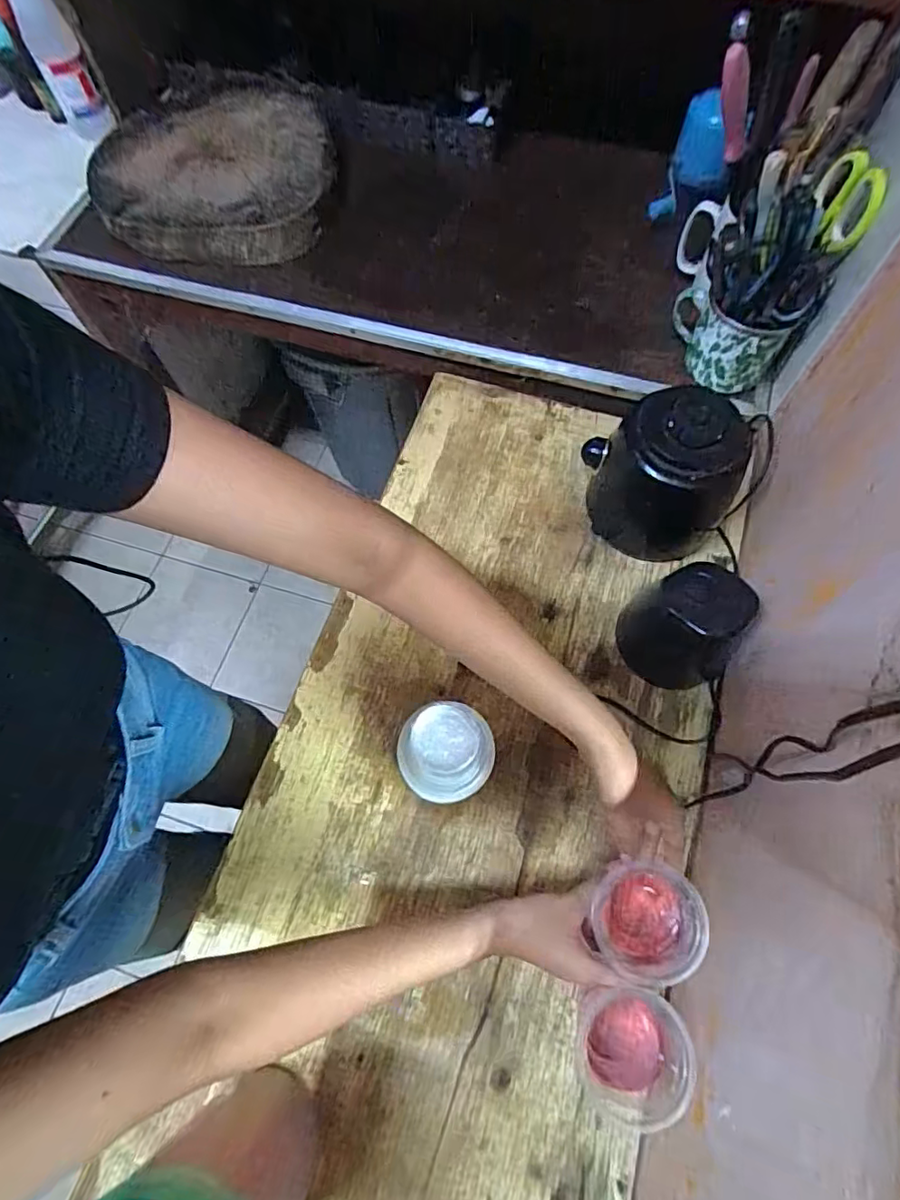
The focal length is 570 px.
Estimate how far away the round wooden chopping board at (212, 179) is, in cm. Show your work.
Endpoints: (87, 167), (336, 167)
Actual span ≈ 36.7 cm
Span in the image = 336 − 87 = 249 px
Distance from the camera = focal length × actual span ÷ span in the image = 570 × 36.7 ÷ 249 = 84.0 cm
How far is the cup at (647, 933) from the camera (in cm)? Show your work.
Endpoints: (648, 861), (647, 987)
Actual span ≈ 10.8 cm
Span in the image = √((648 − 647)² + (987 − 861)²) = 126 px
Distance from the camera = focal length × actual span ÷ span in the image = 570 × 10.8 ÷ 126 = 48.9 cm
